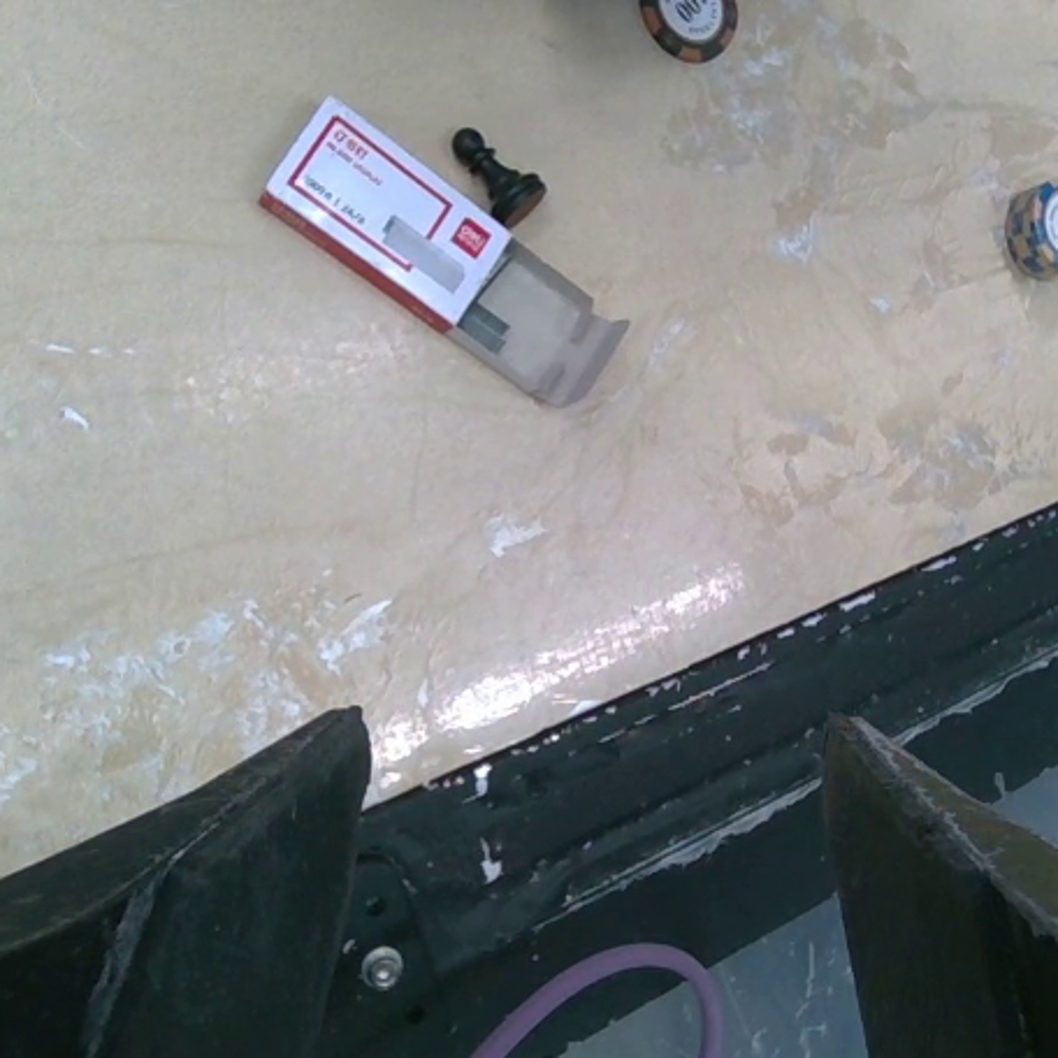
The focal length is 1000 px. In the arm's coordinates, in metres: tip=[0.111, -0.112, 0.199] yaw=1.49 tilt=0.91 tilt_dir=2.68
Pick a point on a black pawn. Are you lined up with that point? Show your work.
Black pawn: pixel (513, 186)
Going straight down, the gripper lands at: (361, 628)
Error right in the picture ≈ 0.044 m
Error up in the picture ≈ 0.143 m
Picture right, in the arm's axes = (cos(yaw), sin(yaw)) = (cos(1.49), sin(1.49)) = (0.081, 0.997)
Picture up, in the arm's axes = (-sin(yaw), cos(yaw)) = (-0.997, 0.081)
Move = error right × picture right + error up × picture up = 0.044 × (0.081, 0.997) + 0.143 × (-0.997, 0.081) = (-0.139, 0.055) m
Goal = tip + move = (0.111, -0.112) + (-0.139, 0.055) = (-0.028, -0.057) m
Distance to move = √((-0.139)² + 0.055²) = 0.149 m
Lined up (within 0.02 m)? 0.149 ≥ 0.02, so no
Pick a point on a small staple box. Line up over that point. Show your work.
Small staple box: pixel (349, 191)
Going straight down, the gripper lands at: (361, 628)
Error right in the picture ≈ -0.008 m
Error up in the picture ≈ 0.134 m
Picture right, in the arm's axes = (cos(yaw), sin(yaw)) = (cos(1.49), sin(1.49)) = (0.081, 0.997)
Picture up, in the arm's axes = (-sin(yaw), cos(yaw)) = (-0.997, 0.081)
Move = error right × picture right + error up × picture up = -0.008 × (0.081, 0.997) + 0.134 × (-0.997, 0.081) = (-0.134, 0.003) m
Goal = tip + move = (0.111, -0.112) + (-0.134, 0.003) = (-0.023, -0.109) m
Distance to move = √((-0.134)² + 0.003²) = 0.134 m
Already lined up (within 0.02 m)? 0.134 ≥ 0.02, so no
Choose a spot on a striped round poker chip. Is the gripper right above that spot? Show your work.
Striped round poker chip: pixel (1054, 214)
Going straight down, the gripper lands at: (361, 628)
Error right in the picture ≈ 0.288 m
Error up in the picture ≈ 0.172 m
Picture right, in the arm's axes = (cos(yaw), sin(yaw)) = (cos(1.49), sin(1.49)) = (0.081, 0.997)
Picture up, in the arm's axes = (-sin(yaw), cos(yaw)) = (-0.997, 0.081)
Move = error right × picture right + error up × picture up = 0.288 × (0.081, 0.997) + 0.172 × (-0.997, 0.081) = (-0.148, 0.301) m
Goal = tip + move = (0.111, -0.112) + (-0.148, 0.301) = (-0.037, 0.189) m
Distance to move = √((-0.148)² + 0.301²) = 0.335 m
Lined up (within 0.02 m)? 0.335 ≥ 0.02, so no
